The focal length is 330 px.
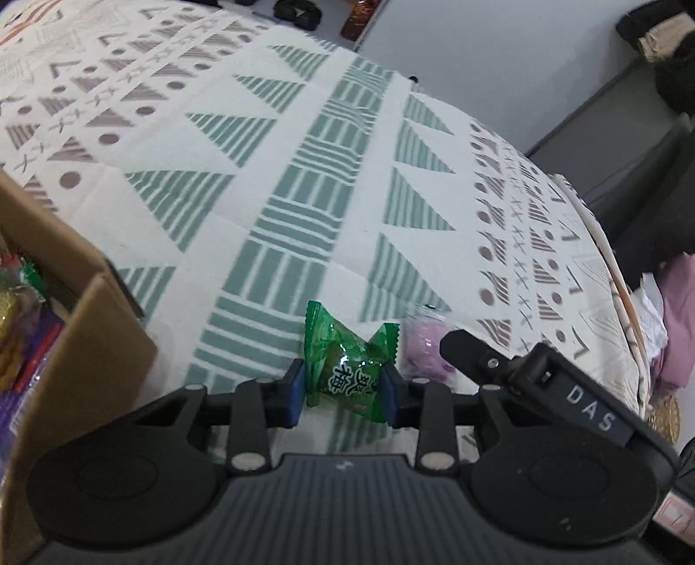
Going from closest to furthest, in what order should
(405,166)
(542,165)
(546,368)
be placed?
(546,368) → (405,166) → (542,165)

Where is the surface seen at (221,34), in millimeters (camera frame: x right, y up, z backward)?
(-149, 312, -282)

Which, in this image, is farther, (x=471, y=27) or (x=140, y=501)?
(x=471, y=27)

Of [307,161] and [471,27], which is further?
[471,27]

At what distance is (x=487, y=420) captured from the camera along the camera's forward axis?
0.257 feet

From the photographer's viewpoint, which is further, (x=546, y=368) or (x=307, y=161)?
(x=307, y=161)

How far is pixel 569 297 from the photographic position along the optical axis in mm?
320

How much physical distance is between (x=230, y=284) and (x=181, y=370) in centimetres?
5.7

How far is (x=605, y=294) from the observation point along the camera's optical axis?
33.9 cm

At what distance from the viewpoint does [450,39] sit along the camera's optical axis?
3.150ft

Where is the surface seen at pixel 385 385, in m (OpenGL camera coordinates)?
(0.016, -0.038, -0.122)

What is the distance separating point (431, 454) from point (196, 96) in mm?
305

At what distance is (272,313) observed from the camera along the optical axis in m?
0.181

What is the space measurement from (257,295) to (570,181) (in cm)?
135.5

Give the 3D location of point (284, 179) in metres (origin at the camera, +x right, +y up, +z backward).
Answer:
(-0.044, 0.081, -0.227)

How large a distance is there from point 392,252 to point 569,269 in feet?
0.913

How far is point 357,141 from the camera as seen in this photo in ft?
0.907

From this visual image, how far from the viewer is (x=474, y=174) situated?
33.2cm

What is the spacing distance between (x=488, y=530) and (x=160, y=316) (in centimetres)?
17.0

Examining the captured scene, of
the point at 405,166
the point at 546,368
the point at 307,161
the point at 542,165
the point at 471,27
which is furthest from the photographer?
the point at 542,165

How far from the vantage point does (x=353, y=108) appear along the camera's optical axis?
0.299 meters

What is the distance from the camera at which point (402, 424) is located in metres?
0.099

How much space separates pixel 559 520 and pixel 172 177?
24.7cm
